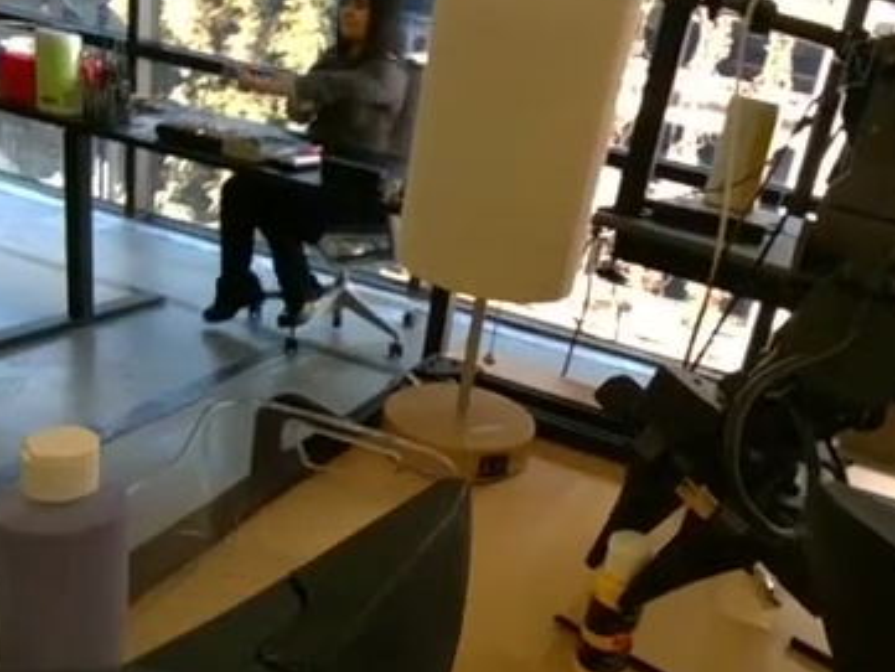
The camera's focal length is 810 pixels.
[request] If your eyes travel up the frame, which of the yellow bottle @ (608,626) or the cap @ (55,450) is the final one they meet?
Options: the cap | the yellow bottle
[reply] the cap
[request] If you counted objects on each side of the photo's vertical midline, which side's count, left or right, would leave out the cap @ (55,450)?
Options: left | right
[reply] right
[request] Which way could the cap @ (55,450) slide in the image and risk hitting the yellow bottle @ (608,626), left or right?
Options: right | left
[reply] right
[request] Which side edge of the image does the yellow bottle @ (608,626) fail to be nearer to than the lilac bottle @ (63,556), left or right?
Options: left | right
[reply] left
